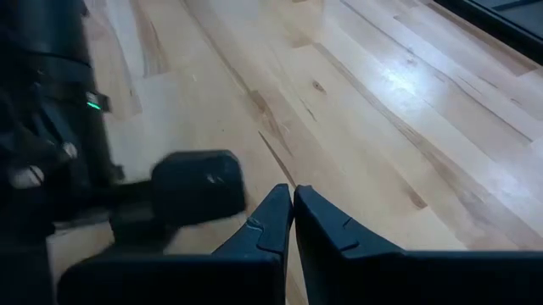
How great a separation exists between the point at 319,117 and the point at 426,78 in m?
0.15

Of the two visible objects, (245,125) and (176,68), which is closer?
(245,125)

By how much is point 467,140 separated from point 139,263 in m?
0.31

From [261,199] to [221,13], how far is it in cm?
28.6

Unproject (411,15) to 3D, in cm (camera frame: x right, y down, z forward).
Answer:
(20.8, -20.3, 40.2)

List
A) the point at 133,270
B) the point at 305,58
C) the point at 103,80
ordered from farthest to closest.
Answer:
the point at 305,58 > the point at 103,80 > the point at 133,270

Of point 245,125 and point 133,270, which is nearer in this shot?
point 133,270

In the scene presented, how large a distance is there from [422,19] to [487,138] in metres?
0.22

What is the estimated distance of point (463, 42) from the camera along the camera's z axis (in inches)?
14.39

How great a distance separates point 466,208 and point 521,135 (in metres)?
0.12

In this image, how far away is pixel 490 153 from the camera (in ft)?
0.84

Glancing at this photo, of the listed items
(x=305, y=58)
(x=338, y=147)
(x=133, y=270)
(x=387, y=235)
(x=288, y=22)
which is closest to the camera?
(x=133, y=270)

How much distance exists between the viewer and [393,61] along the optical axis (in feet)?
1.09

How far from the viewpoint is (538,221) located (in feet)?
0.71

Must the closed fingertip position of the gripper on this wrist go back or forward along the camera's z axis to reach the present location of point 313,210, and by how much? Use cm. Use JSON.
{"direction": "back", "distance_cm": 3.0}

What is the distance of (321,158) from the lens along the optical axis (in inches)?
9.57

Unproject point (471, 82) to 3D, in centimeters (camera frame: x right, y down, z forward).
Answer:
(23.4, -8.2, 31.7)

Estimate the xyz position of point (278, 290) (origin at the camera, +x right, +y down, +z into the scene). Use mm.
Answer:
(1, 18, 35)

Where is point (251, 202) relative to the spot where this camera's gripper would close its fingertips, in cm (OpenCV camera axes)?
(-2.5, 2.0, 10.7)

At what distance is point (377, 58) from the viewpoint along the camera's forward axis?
1.097 feet

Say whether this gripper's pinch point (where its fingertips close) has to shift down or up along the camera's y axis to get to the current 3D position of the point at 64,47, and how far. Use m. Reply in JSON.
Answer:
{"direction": "up", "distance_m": 0.072}

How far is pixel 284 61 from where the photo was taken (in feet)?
1.06

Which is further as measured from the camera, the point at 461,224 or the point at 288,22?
the point at 288,22

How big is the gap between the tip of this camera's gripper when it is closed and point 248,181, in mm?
121

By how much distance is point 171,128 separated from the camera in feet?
0.84

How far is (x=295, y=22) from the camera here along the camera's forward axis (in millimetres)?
374

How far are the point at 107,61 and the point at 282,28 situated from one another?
0.22 metres
